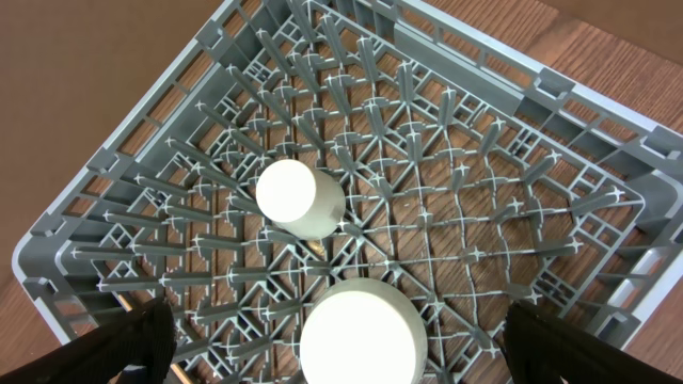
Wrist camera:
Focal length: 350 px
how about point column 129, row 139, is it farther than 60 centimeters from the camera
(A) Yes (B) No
B
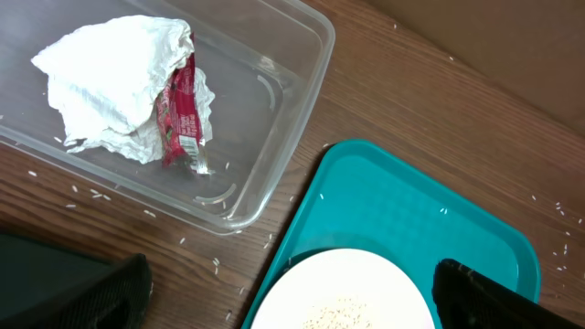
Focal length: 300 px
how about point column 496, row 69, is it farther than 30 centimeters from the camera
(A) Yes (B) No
A
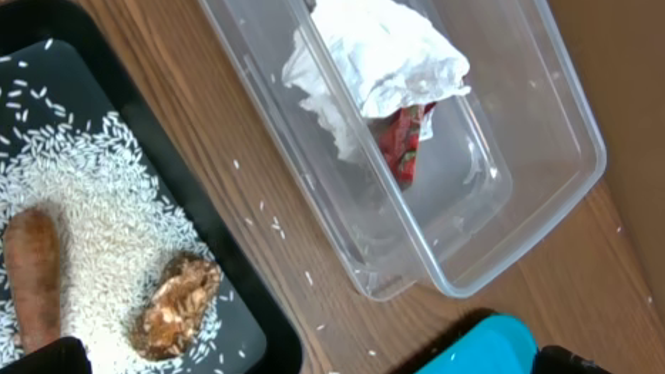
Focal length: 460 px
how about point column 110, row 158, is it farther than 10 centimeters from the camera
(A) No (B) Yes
B
